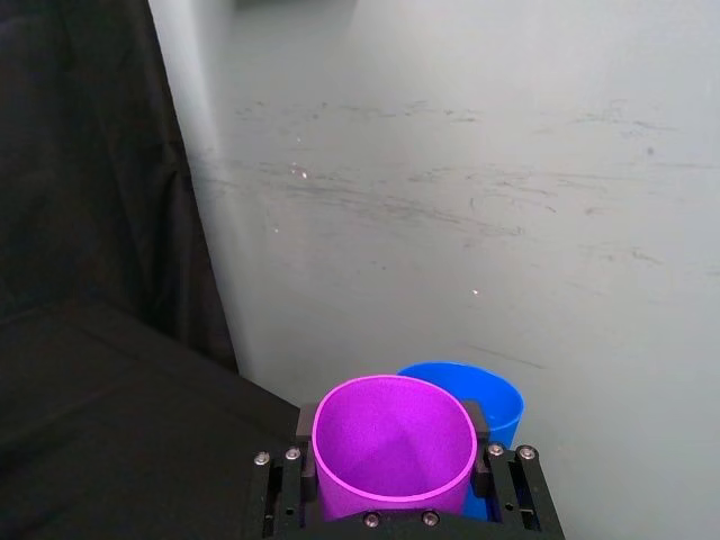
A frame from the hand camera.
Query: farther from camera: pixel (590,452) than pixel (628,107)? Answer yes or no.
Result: yes
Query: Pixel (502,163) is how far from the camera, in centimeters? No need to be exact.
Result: 55 centimetres
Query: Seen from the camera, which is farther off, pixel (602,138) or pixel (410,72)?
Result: pixel (410,72)
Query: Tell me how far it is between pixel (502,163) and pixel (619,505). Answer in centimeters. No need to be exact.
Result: 50 centimetres
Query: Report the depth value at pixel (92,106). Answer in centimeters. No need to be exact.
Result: 69 centimetres
